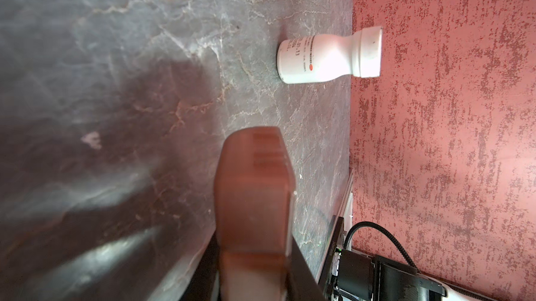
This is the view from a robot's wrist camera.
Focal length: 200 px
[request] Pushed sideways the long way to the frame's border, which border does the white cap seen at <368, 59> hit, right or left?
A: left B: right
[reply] A
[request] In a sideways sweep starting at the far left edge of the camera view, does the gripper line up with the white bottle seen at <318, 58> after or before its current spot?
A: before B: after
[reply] B
